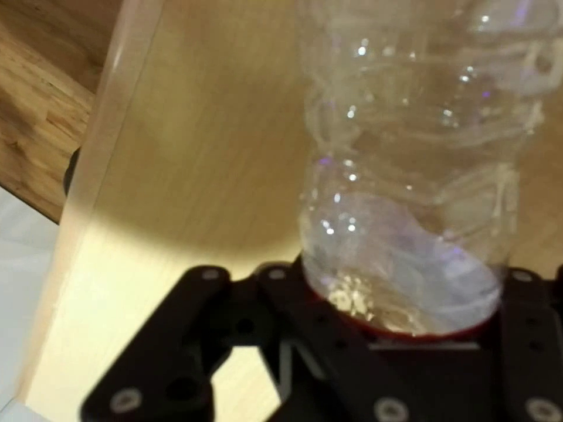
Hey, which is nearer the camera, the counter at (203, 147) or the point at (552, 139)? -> the point at (552, 139)
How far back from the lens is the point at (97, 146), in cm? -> 24.6 centimetres
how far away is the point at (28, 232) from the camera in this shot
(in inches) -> 59.3 inches
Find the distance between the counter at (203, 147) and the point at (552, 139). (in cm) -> 15.7 centimetres
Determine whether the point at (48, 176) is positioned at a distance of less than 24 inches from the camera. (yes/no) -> no
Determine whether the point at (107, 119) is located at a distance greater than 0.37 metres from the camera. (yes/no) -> no
